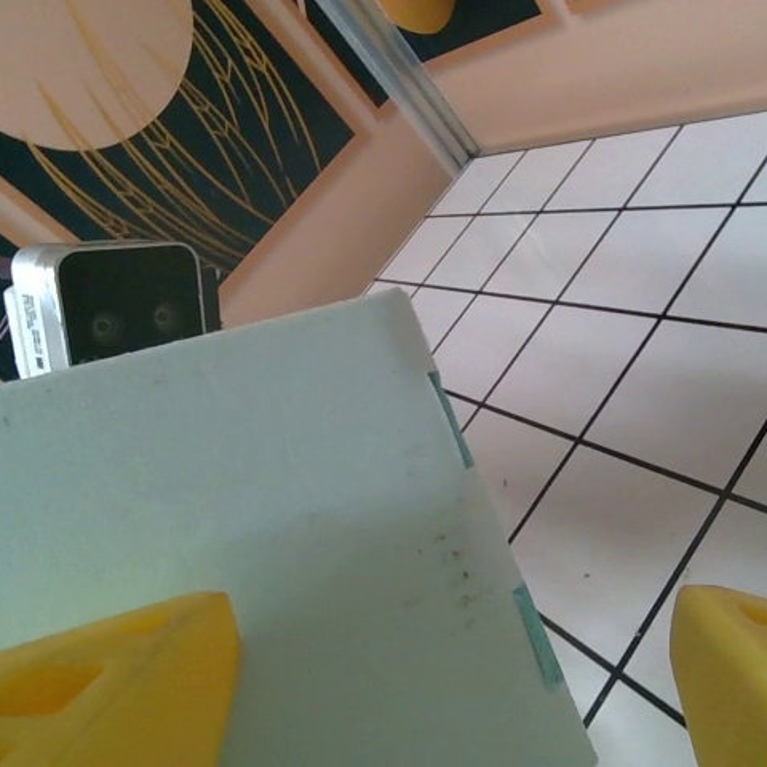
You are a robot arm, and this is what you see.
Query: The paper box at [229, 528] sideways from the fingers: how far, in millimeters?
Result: left 36
